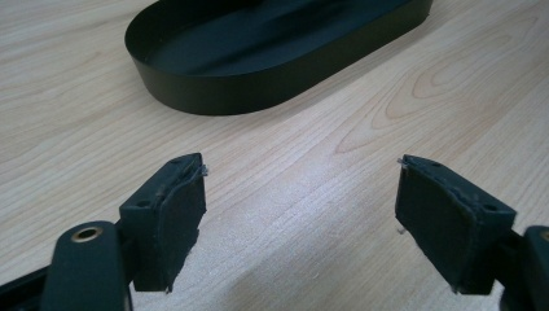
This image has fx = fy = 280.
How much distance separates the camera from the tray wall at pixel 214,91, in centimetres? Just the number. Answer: 17.2
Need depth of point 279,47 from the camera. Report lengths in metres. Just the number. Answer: 0.237
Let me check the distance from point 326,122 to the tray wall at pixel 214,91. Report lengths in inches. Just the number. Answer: 2.9
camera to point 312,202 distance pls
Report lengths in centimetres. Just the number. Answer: 14.2
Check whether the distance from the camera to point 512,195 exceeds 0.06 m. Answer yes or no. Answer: yes
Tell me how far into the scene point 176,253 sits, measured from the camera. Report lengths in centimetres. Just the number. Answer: 7.7
